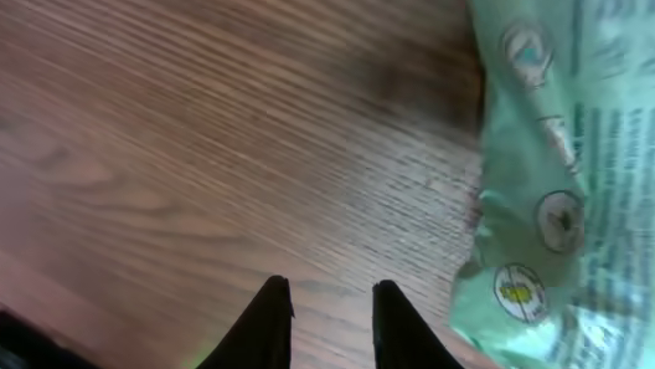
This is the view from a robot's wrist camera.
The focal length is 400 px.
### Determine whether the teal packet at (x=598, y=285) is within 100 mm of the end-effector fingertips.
Yes.

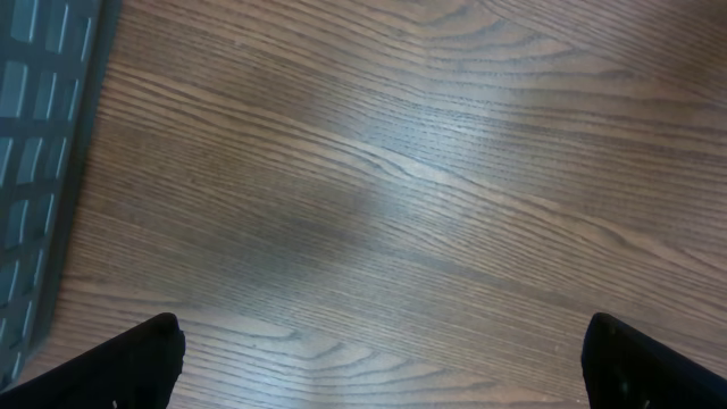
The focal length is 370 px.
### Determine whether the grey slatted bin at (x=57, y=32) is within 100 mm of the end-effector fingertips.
No.

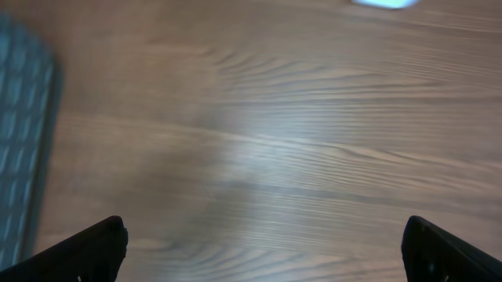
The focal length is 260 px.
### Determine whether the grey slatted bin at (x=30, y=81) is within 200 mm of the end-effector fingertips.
No.

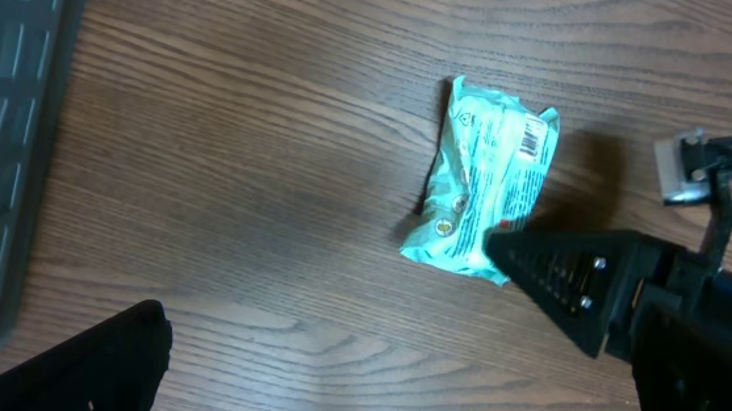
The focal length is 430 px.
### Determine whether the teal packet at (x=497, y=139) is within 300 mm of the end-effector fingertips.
Yes.

